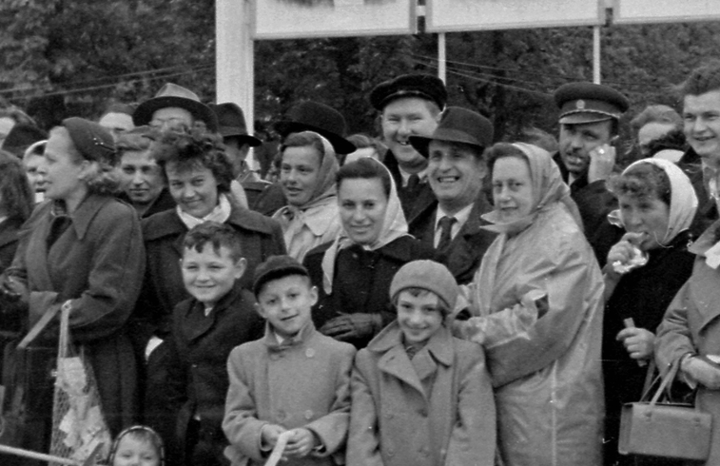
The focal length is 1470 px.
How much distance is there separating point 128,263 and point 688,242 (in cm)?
206

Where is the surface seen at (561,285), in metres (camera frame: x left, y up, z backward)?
(-0.68, -0.18, -4.93)

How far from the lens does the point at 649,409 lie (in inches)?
180

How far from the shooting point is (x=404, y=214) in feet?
20.1

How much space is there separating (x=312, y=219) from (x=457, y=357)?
140cm

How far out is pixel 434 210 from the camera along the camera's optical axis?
602 cm

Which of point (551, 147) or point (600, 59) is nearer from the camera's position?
point (551, 147)

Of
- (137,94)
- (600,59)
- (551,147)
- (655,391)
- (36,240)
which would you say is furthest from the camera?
(137,94)

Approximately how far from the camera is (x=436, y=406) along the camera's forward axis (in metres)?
4.88

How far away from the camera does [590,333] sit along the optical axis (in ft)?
16.4

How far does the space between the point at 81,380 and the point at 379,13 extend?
9.66 m

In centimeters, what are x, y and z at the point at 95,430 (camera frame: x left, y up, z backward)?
(96, -72, -547)

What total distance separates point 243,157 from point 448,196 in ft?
8.28

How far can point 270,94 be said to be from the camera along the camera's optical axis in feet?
62.5

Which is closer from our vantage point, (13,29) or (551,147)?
(551,147)

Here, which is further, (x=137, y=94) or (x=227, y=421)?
(x=137, y=94)

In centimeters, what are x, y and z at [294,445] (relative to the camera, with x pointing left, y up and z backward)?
(21, -70, -488)

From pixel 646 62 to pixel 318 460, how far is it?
14.6 m

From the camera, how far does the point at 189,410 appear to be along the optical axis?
17.5 feet

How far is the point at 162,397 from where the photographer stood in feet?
17.9

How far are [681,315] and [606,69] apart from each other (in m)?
14.0

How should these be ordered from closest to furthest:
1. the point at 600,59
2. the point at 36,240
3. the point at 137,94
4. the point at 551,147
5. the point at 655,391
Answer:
the point at 655,391 → the point at 36,240 → the point at 551,147 → the point at 600,59 → the point at 137,94

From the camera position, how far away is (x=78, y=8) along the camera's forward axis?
75.2 feet
